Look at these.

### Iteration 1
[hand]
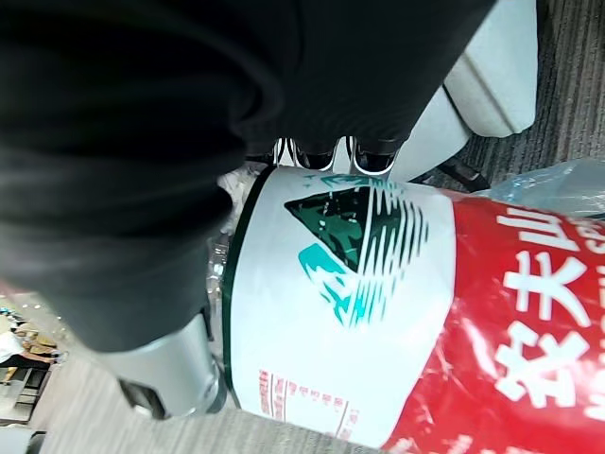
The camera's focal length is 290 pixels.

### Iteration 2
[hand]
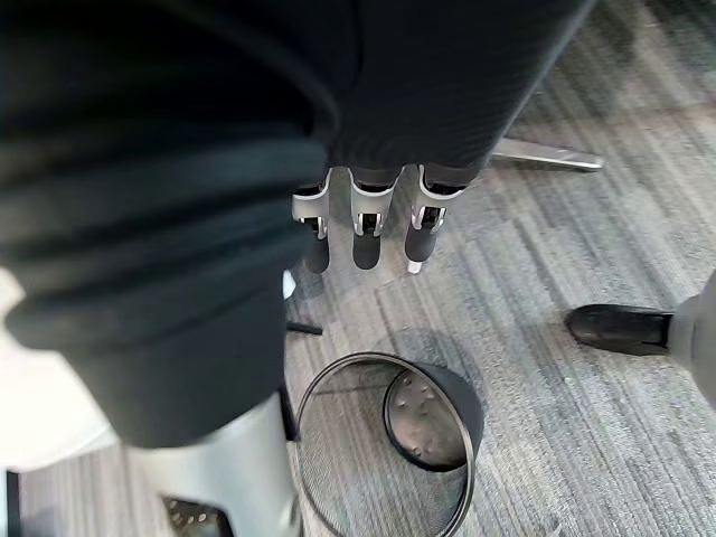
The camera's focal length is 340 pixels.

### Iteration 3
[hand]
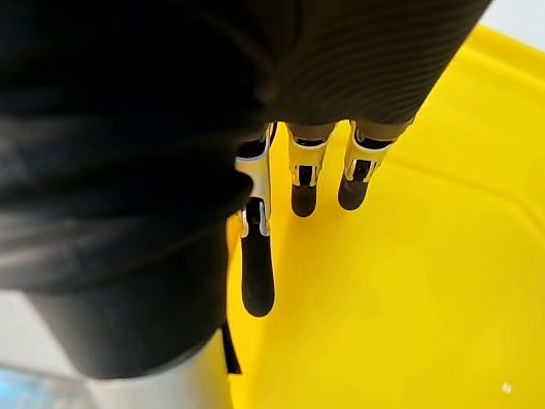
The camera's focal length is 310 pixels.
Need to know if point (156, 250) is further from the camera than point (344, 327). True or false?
false
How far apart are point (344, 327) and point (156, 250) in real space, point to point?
roughly 16.2 cm
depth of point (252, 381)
roughly 17.0 cm
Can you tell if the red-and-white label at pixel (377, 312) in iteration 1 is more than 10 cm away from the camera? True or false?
false
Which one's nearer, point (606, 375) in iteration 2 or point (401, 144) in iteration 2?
point (401, 144) in iteration 2
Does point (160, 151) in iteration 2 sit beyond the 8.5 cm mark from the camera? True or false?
false
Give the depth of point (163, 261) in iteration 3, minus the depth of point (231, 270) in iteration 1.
-3.1 cm
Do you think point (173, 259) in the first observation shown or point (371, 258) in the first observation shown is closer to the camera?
point (173, 259) in the first observation shown
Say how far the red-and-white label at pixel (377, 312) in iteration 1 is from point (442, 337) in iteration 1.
roughly 1.8 cm
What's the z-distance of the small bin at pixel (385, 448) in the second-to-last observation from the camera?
roughly 61.5 cm
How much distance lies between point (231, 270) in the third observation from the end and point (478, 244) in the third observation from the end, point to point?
roughly 7.3 cm
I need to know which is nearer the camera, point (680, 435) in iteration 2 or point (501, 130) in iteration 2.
point (501, 130) in iteration 2
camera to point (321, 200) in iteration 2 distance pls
roughly 13.0 cm
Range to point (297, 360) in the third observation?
roughly 17.6 cm
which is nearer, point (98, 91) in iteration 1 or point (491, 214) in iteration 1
point (98, 91) in iteration 1
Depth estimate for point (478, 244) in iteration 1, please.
roughly 8.4 cm
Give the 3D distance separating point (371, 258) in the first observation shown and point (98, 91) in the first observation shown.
roughly 6.9 cm
